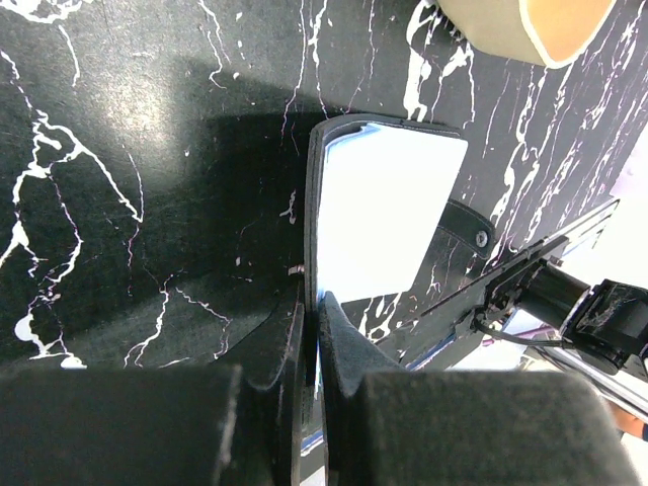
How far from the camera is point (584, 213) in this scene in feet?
1.780

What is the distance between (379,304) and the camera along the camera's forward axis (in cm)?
26.6

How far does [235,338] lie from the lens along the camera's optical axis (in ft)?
0.615

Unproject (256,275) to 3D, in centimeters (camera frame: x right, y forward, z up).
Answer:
(-2.7, 17.6, -1.3)

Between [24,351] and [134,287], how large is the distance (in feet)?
0.122

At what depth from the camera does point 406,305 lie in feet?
0.970

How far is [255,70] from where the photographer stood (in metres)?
0.130

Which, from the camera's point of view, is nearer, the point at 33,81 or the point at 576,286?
the point at 33,81

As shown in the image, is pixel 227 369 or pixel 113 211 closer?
pixel 227 369

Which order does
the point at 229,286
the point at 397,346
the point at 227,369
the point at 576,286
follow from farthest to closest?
1. the point at 576,286
2. the point at 397,346
3. the point at 229,286
4. the point at 227,369

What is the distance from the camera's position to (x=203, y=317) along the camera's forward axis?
16.7 centimetres

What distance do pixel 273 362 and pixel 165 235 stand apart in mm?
77

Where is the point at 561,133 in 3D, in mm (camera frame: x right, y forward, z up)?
(211, 338, 97)

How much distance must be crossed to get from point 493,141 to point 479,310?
21.8 cm

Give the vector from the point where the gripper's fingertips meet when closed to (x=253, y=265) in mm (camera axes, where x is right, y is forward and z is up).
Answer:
(-26, 23, 10)

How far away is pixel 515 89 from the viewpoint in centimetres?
25.0

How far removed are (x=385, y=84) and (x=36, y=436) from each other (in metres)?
0.173

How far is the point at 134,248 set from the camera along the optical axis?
0.132m

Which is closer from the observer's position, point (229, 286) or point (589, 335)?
point (229, 286)

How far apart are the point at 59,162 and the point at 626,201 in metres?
0.766

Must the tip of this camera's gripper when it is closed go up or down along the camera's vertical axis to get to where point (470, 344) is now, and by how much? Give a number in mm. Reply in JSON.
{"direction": "down", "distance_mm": 98}

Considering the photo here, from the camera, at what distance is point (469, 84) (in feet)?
0.701

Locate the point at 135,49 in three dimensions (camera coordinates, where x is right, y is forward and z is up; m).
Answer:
(-0.048, 0.105, 0.052)

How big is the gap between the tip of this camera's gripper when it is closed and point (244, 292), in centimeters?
4.0

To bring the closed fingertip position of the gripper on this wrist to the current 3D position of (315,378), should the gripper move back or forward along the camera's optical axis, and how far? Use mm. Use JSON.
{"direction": "back", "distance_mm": 25}

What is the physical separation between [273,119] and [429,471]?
5.22 inches

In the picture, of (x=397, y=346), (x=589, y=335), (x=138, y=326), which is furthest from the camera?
(x=589, y=335)
